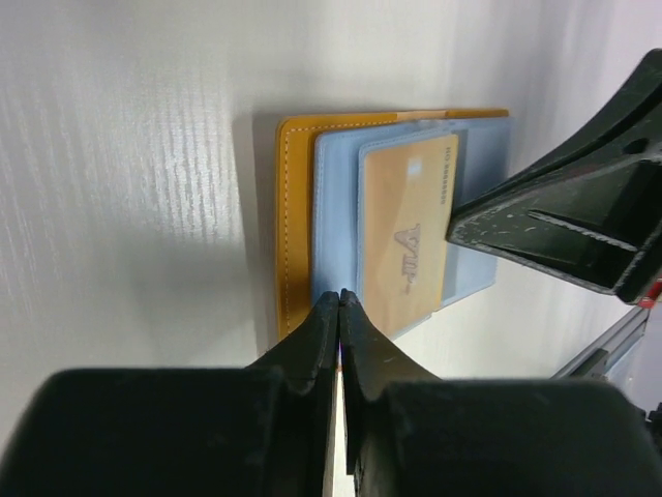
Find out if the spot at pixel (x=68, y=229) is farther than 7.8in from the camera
No.

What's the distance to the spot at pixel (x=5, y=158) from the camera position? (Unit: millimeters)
93

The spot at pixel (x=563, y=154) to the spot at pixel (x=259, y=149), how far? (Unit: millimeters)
137

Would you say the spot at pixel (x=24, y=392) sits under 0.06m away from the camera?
No.

